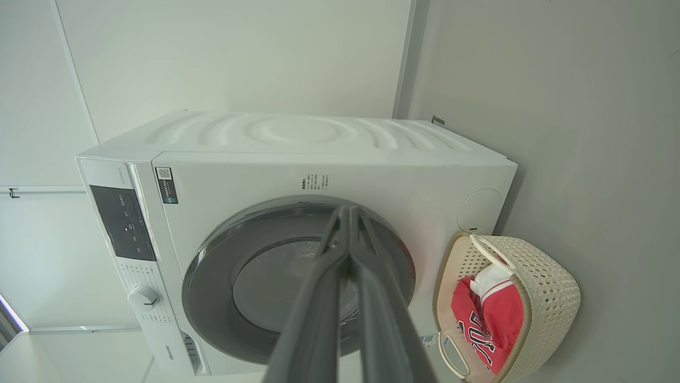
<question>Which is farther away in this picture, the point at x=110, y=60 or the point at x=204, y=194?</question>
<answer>point at x=110, y=60</answer>
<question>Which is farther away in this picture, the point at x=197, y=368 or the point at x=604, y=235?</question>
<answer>point at x=197, y=368</answer>
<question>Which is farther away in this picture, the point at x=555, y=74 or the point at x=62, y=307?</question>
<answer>point at x=62, y=307</answer>
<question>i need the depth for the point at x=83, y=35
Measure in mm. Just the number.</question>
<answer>706</answer>
